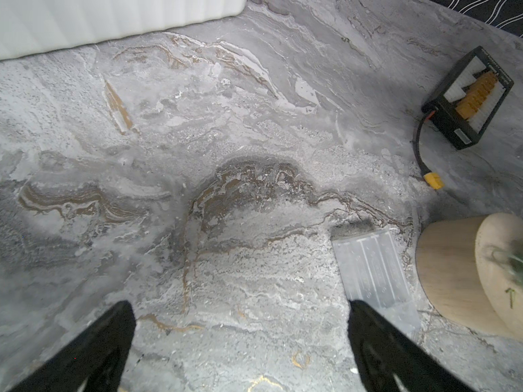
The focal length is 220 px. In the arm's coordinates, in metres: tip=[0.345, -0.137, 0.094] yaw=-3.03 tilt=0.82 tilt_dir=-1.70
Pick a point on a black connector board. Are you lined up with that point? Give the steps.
Black connector board: at (462, 130)
Where the gripper would land if it went straight down: (215, 295)
Offset right in the picture ≈ 0.276 m
Offset up in the picture ≈ 0.159 m
Picture right, in the arm's axes = (cos(yaw), sin(yaw)) = (cos(-3.03), sin(-3.03)) = (-0.994, -0.111)
Picture up, in the arm's axes = (-sin(yaw), cos(yaw)) = (0.111, -0.994)
Move = offset right * picture right + offset up * picture up = 0.276 * (-0.994, -0.111) + 0.159 * (0.111, -0.994) = (-0.257, -0.189) m
New position = tip + move = (0.345, -0.137) + (-0.257, -0.189) = (0.088, -0.326) m
Length of the move = sqrt((-0.257)^2 + (-0.189)^2) = 0.319 m
Lined up (within 0.02 m)? 0.319 >= 0.02, so no
